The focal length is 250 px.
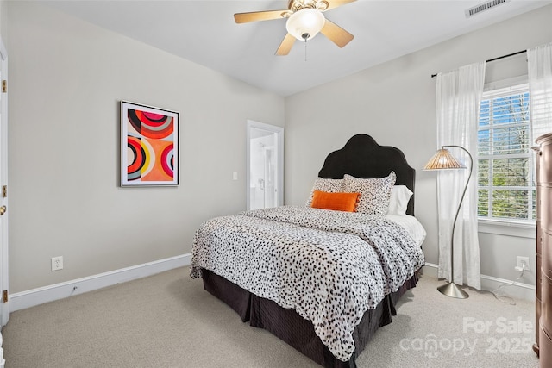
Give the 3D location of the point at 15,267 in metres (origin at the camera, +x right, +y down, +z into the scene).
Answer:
(-2.26, 0.72, 2.17)

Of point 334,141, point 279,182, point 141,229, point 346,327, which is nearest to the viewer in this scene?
point 346,327

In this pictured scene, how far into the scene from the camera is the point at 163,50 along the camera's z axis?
10.0 feet

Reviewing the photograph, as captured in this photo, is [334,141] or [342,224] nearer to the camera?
[342,224]

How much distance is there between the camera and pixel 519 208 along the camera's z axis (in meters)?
2.41

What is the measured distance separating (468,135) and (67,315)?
13.3 feet

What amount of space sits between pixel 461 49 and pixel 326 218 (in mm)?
2387

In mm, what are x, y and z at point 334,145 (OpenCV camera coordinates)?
(908, -605, 3922)

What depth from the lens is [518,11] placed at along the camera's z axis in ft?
7.63

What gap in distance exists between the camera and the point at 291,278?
1541mm

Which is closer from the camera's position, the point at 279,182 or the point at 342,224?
the point at 342,224

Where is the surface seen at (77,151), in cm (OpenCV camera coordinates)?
(-196, -32, 248)

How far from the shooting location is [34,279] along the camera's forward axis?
227 centimetres

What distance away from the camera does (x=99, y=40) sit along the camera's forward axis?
8.52 feet

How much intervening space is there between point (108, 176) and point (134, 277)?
1.17 m

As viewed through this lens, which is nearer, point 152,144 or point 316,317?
point 316,317

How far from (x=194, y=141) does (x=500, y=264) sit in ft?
12.2

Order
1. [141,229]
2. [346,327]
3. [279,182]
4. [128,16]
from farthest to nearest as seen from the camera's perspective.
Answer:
[279,182]
[141,229]
[128,16]
[346,327]

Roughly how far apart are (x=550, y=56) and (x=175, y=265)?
14.3 feet

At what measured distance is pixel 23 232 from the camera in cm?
221

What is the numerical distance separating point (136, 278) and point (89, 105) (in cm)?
193

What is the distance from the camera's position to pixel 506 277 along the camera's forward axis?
2.43 meters

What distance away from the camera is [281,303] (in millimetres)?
1583
